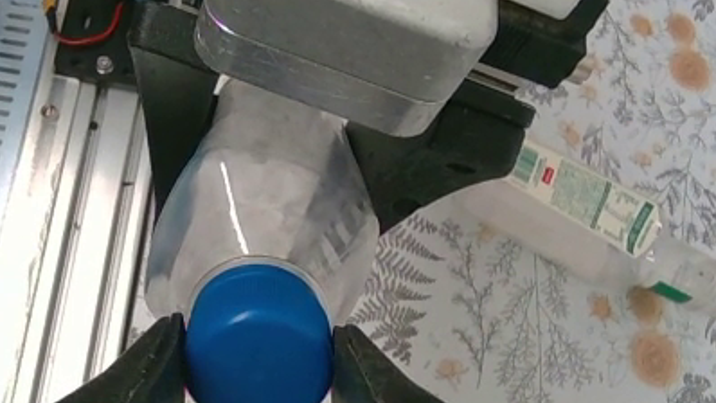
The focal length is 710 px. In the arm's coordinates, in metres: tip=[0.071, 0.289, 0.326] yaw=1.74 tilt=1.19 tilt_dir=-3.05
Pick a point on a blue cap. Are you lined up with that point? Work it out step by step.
Blue cap: at (259, 357)
Spot straight below the gripper: (257, 338)
Offset right in the image ~ -0.002 m
Offset up in the image ~ -0.006 m
Image right, in the arm's axes = (cos(yaw), sin(yaw)) = (cos(1.74), sin(1.74)) = (-0.168, 0.986)
Image up, in the arm's axes = (-sin(yaw), cos(yaw)) = (-0.986, -0.168)
Move = offset right * image right + offset up * image up = -0.002 * (-0.168, 0.986) + (-0.006) * (-0.986, -0.168) = (0.006, -0.001) m
Target = tip + move = (0.071, 0.289) + (0.006, -0.001) = (0.077, 0.288) m
Length of the move = sqrt(0.006**2 + (-0.001)**2) = 0.006 m
Lined up (within 0.02 m)? 0.006 < 0.02, so yes
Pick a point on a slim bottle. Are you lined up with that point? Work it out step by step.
Slim bottle: at (596, 227)
Spot straight below the gripper: (257, 338)
Offset right in the image ~ 0.274 m
Offset up in the image ~ 0.134 m
Image right, in the arm's axes = (cos(yaw), sin(yaw)) = (cos(1.74), sin(1.74)) = (-0.168, 0.986)
Image up, in the arm's axes = (-sin(yaw), cos(yaw)) = (-0.986, -0.168)
Move = offset right * image right + offset up * image up = 0.274 * (-0.168, 0.986) + 0.134 * (-0.986, -0.168) = (-0.178, 0.248) m
Target = tip + move = (0.071, 0.289) + (-0.178, 0.248) = (-0.107, 0.537) m
Length of the move = sqrt((-0.178)**2 + 0.248**2) = 0.305 m
Lined up (within 0.02 m)? 0.305 >= 0.02, so no
